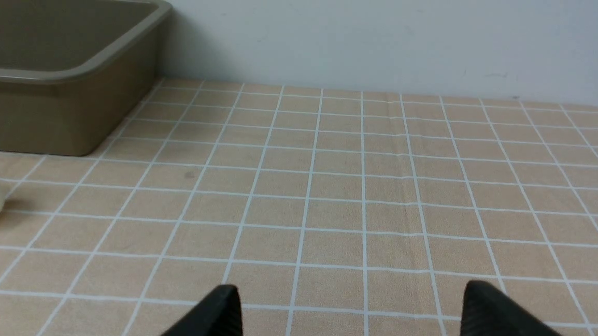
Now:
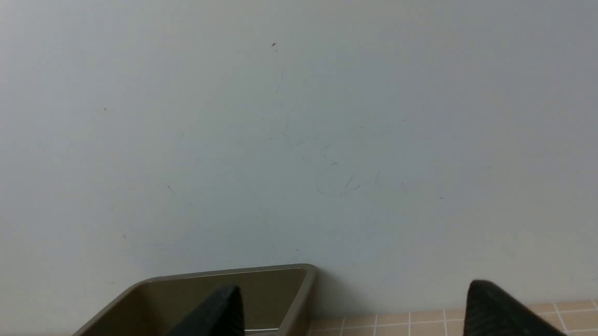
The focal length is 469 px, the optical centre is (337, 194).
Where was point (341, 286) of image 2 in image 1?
[204, 39]
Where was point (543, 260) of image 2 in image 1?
[443, 44]
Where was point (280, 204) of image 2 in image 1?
out of view
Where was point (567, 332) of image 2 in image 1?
[447, 121]
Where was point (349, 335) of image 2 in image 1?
[206, 96]
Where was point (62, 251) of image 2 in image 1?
out of view
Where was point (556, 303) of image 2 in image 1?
[443, 96]
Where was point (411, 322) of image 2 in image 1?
[283, 94]
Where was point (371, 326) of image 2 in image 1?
[235, 91]
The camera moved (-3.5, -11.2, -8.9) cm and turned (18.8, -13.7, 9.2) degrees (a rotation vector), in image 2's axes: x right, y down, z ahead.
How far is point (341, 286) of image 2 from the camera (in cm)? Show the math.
In image 1: (204, 39)
Lens distortion: small
Without the rotation = (204, 39) rotated by (-18.8, 13.7, -9.2) degrees = (314, 213)
Parallax in y = 213 − 286 = -73 px
Pixels from centre = 213 − 194 = 19 px
Depth = (focal length × move down − pixels from centre × move ahead) ÷ parallax = (469 × (-11.2) − 19 × (-8.9)) ÷ (-73) = (-5252.8 − (-169.1)) ÷ (-73) = -5083.7 ÷ (-73) = 69.6 cm
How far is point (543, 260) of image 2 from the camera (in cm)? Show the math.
In image 1: (443, 44)
Lens distortion: small
Without the rotation = (443, 44) rotated by (-18.8, 13.7, -9.2) degrees = (546, 173)
Parallax in y = 173 − 260 = -87 px
Pixels from centre = 173 − 194 = -21 px
Depth = (focal length × move down − pixels from centre × move ahead) ÷ parallax = (469 × (-11.2) − (-21) × (-8.9)) ÷ (-87) = (-5252.8 − 186.9) ÷ (-87) = -5439.7 ÷ (-87) = 62.5 cm
